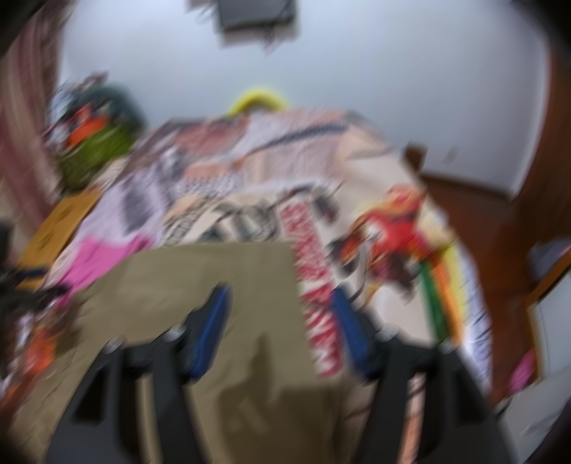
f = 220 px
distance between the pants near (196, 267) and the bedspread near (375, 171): 288 millimeters
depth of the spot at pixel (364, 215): 259 millimeters
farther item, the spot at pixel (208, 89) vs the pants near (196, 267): the spot at pixel (208, 89)
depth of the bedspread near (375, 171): 312 millimeters
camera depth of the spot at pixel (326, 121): 400 millimeters
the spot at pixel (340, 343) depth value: 190 millimeters
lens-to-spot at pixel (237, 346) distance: 179 millimeters
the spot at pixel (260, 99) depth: 1082 millimeters
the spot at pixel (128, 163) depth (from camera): 523 millimeters
